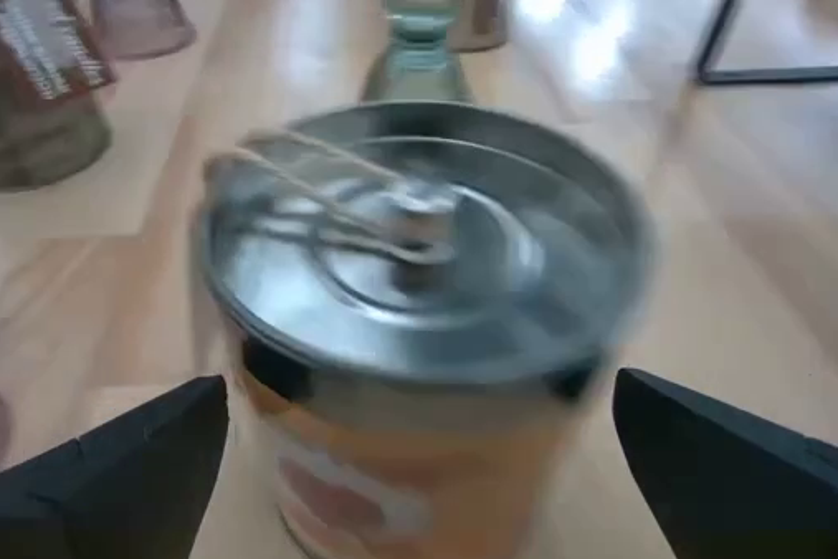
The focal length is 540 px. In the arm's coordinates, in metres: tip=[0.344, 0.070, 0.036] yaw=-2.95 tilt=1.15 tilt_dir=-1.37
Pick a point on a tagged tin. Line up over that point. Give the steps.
Tagged tin: pixel (415, 364)
Spot straight below the gripper: (428, 394)
Error right in the picture ≈ -0.006 m
Error up in the picture ≈ -0.020 m, after correcting for the viewing angle (in raw pixels, the point is above the landing spot)
Picture right, in the arm's axes = (cos(yaw), sin(yaw)) = (cos(-2.95), sin(-2.95)) = (-0.982, -0.190)
Picture up, in the arm's axes = (-sin(yaw), cos(yaw)) = (0.190, -0.982)
Move = error right × picture right + error up × picture up = -0.006 × (-0.982, -0.190) + (-0.020) × (0.190, -0.982) = (0.002, 0.021) m
New position = tip + move = (0.344, 0.070) + (0.002, 0.021) = (0.346, 0.091) m
Distance to move = √(0.002² + 0.021²) = 0.021 m
Lined up before the move (within 0.02 m)? 0.021 ≥ 0.02, so no
